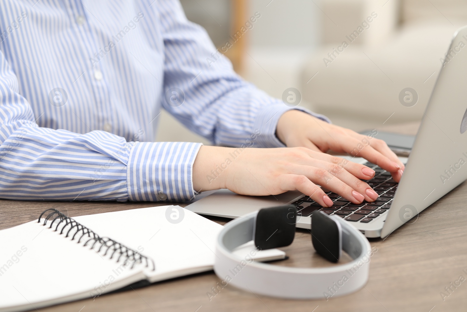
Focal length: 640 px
how much farther the laptop keyboard at (355,209) is than the headphone ear cup at (326,236): 129 millimeters.
point (71,182) z distance from camera: 870 millimeters.
larger camera distance the white headphone or point (50,153): Point (50,153).
point (161,250) camera range: 682 millimeters.
camera-to-point (321,169) distance: 844 millimeters.
the white headphone at (282,236) / the headphone ear cup at (326,236) distance: 49 millimeters.
